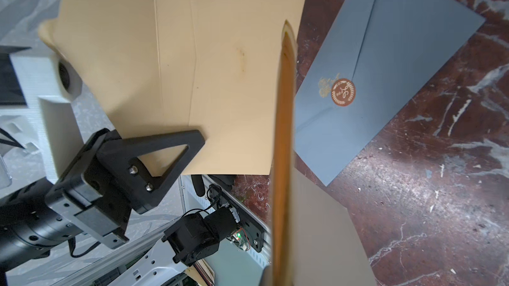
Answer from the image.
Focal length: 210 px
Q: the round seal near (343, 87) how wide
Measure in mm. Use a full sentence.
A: The round seal near (343, 87) measures 28 mm across.
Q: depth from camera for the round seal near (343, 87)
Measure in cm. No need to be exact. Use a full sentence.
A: The range from the camera to the round seal near (343, 87) is 25 cm.
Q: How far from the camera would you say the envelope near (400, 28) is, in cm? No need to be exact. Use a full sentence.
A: In camera coordinates, the envelope near (400, 28) has a depth of 20 cm.
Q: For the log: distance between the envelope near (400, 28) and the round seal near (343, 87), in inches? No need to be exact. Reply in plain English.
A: Straight-line distance, the envelope near (400, 28) to the round seal near (343, 87): 3 in.
